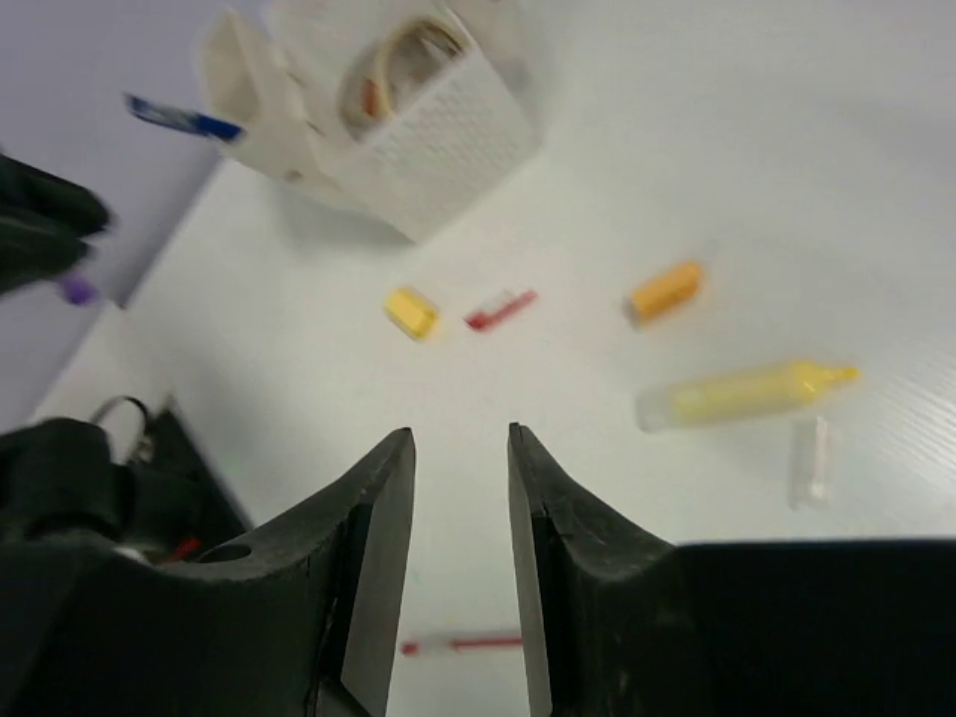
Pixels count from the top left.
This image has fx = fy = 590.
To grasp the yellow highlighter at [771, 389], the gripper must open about 22 millimetres.
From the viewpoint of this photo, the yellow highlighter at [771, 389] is 293 millimetres away.
